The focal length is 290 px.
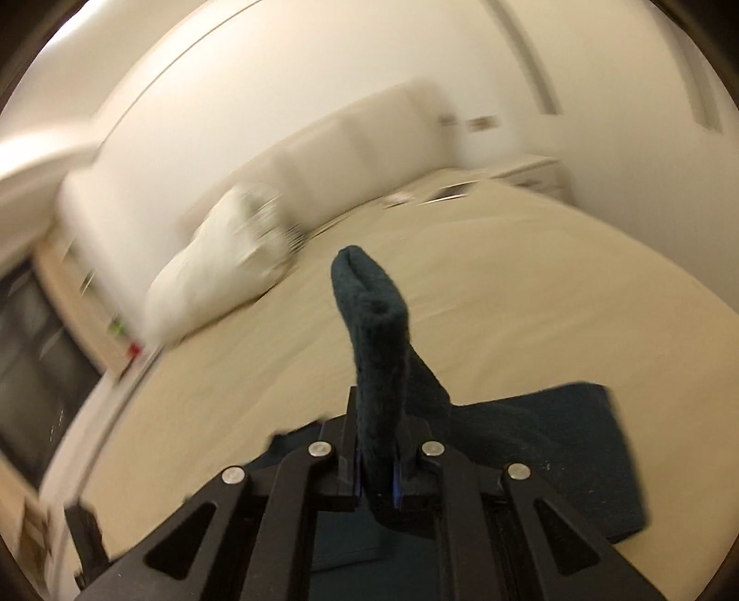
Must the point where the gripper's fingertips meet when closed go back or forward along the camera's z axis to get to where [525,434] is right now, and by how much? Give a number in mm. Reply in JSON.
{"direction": "forward", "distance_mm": 70}

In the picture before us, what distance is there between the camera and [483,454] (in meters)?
0.198

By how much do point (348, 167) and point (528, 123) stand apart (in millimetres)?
1116

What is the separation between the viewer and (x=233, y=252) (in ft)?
3.422

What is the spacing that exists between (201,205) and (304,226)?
792 mm

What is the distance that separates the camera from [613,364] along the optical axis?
9.55 inches

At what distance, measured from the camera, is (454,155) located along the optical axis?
1.430 m

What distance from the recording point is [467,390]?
338mm

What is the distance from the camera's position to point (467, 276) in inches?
21.26

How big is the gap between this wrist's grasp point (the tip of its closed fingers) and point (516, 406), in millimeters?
169

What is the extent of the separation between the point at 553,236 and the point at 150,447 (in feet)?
3.899

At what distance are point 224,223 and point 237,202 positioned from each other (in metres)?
0.132

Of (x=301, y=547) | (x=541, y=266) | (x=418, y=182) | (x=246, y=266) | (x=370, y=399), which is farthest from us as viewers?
(x=418, y=182)

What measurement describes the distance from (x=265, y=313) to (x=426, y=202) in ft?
2.498

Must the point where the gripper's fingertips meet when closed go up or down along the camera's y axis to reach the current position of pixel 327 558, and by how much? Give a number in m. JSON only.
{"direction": "down", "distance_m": 0.211}

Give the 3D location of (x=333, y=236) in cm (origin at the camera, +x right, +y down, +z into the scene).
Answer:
(-17.3, -38.7, 128.5)

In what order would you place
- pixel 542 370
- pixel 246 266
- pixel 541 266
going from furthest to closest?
1. pixel 246 266
2. pixel 541 266
3. pixel 542 370

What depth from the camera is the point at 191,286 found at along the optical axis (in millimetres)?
1082

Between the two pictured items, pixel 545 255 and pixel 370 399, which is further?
pixel 545 255

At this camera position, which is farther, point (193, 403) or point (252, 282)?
point (252, 282)

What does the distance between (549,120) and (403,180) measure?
3.069 feet

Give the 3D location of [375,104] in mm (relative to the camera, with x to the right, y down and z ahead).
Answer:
(26, -1145, 1200)

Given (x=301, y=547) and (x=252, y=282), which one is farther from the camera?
(x=252, y=282)

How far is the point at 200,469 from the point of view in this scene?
43.7cm

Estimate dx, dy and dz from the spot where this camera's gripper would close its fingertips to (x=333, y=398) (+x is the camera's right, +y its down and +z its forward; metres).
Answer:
(-0.061, 0.091, 0.319)

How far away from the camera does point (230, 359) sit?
2.575 ft

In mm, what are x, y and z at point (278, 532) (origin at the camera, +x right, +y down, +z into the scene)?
(-20, 46, 46)
